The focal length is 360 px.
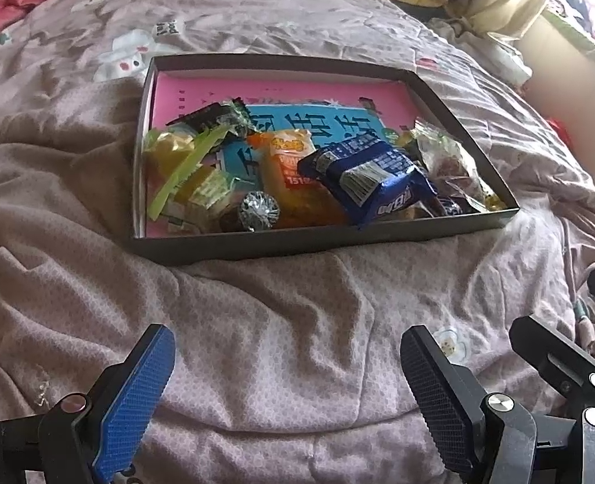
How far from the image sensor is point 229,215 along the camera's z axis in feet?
0.703

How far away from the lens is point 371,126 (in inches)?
13.30

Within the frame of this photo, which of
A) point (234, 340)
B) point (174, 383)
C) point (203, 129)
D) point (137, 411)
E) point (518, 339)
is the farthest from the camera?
point (203, 129)

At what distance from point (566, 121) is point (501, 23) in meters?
0.563

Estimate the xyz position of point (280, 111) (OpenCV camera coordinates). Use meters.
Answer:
(-0.016, -0.123, 0.322)

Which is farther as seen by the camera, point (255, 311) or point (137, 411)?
point (255, 311)

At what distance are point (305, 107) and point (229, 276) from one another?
0.659 feet

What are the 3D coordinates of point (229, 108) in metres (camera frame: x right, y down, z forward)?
(-0.053, -0.105, 0.267)

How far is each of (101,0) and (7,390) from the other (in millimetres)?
655

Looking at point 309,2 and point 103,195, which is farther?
point 309,2

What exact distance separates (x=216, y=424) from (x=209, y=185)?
13.9 cm

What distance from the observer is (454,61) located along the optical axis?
0.584 m

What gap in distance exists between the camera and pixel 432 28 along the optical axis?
4.429 feet

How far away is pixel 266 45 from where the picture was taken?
17.14 inches

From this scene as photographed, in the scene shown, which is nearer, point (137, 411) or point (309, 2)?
point (137, 411)

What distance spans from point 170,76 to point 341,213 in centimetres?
22.9

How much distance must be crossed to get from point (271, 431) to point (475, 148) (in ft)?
1.000

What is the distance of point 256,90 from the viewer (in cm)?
33.8

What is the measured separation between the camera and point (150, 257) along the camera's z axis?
190 millimetres

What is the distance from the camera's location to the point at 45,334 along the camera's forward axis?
14.2 centimetres

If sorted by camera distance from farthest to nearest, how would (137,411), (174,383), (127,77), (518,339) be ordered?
(127,77) > (174,383) > (518,339) > (137,411)

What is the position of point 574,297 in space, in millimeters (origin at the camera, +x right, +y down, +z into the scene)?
(274, 57, 275)

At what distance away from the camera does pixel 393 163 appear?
0.221 meters
